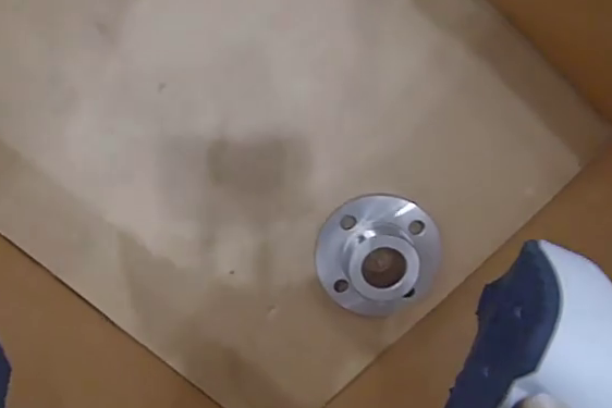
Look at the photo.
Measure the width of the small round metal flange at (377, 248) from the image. 5.7cm
